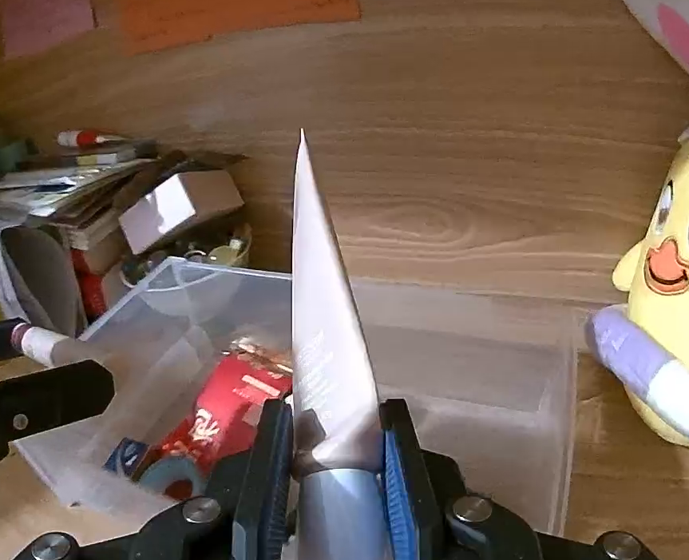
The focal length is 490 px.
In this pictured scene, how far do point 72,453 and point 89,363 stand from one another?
0.447 feet

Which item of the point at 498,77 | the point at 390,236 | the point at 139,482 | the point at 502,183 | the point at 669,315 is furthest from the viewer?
the point at 390,236

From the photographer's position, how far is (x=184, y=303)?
33.1 centimetres

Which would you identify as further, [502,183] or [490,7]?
[502,183]

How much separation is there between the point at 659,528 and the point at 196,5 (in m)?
0.452

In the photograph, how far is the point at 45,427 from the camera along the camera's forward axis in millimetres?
126

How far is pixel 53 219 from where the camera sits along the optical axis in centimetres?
32.5

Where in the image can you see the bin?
(554, 450)

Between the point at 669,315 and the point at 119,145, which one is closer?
the point at 669,315

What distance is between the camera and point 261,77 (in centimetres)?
34.3

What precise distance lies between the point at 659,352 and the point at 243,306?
24.2 cm

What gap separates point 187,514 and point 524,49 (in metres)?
0.305

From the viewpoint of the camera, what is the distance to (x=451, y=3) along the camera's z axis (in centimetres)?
27.3

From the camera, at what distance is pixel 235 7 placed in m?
0.317

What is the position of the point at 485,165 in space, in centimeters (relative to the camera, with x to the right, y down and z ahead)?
(9.7, -7.9, 32.4)

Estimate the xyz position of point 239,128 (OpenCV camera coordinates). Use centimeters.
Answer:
(-8.2, -12.0, 37.1)

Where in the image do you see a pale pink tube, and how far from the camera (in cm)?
(326, 339), 12.9 cm

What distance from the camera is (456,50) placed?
289mm

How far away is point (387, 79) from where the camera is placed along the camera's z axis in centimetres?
31.5
